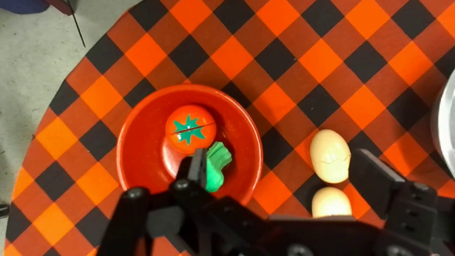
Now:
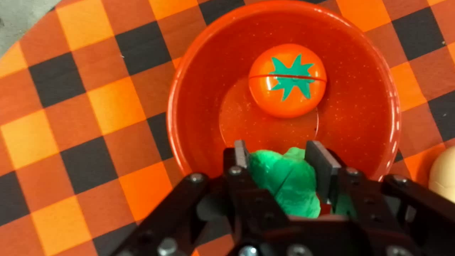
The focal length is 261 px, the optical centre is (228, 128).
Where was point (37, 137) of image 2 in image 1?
[57, 221]
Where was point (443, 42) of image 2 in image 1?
[295, 59]
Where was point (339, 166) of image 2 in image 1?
on the gripper
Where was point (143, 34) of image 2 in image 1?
[95, 131]
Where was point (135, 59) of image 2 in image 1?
[97, 149]
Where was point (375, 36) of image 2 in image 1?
[247, 73]
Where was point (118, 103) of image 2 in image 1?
[98, 181]
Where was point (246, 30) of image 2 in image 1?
[154, 113]
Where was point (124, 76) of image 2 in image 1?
[94, 163]
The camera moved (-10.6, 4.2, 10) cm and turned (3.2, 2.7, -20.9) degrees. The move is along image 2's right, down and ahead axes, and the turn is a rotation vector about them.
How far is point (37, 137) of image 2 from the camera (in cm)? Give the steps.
Same point in image 1: (57, 221)
Lens distortion: small
Without the rotation = (57, 221) rotated by (-3.2, -2.7, 20.9) degrees = (10, 168)
Disparity in y = 168 - 137 = 31 px
Pixels from centre = 168 - 128 = 40 px
Depth = (focal length * move down - pixels from centre * move ahead) / disparity = (261 * 4.2 - 40 * 10) / 31 = (1096.2 - 400) / 31 = 696.2 / 31 = 22.5 cm
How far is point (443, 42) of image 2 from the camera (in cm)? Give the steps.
Same point in image 1: (295, 59)
Lens distortion: small
Without the rotation = (295, 59) rotated by (-3.2, -2.7, 20.9) degrees = (299, 100)
Disparity in x = 299 - 443 = -144 px
Pixels from centre = 299 - 228 = 71 px
Depth = (focal length * move right - pixels from centre * move ahead) / disparity = (261 * (-10.6) - 71 * 10) / (-144) = (-2766.6 - 710) / (-144) = -3476.6 / (-144) = 24.1 cm
